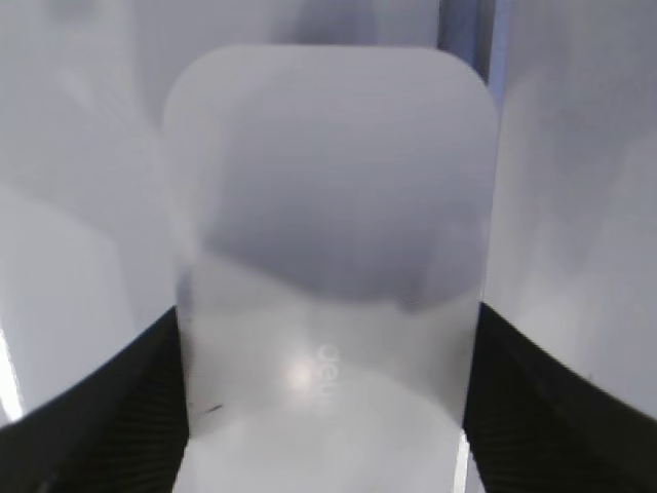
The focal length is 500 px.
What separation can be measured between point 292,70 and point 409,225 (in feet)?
0.117

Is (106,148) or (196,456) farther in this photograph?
(106,148)

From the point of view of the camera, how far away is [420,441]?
112mm

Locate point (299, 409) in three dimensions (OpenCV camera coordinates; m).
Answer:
(-0.007, 0.039, 0.108)

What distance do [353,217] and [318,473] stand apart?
6.1 cm

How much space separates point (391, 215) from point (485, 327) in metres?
0.031

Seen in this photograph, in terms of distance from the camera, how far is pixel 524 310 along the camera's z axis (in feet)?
0.576

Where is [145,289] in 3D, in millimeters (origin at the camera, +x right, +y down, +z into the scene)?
(-58, 19, 157)

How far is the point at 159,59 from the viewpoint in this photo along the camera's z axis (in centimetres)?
13.5

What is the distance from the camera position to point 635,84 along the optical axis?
0.496 feet

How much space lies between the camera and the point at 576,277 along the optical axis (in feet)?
0.566

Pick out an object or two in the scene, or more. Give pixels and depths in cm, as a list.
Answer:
- eraser [329, 235]: 9.6 cm

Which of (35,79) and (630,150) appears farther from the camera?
(630,150)

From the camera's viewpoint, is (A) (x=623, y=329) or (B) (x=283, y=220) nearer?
(B) (x=283, y=220)

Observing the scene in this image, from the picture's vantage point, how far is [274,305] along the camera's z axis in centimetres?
10.0

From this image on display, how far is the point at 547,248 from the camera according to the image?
168mm

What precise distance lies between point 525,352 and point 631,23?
0.358ft

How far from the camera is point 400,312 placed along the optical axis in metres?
0.102
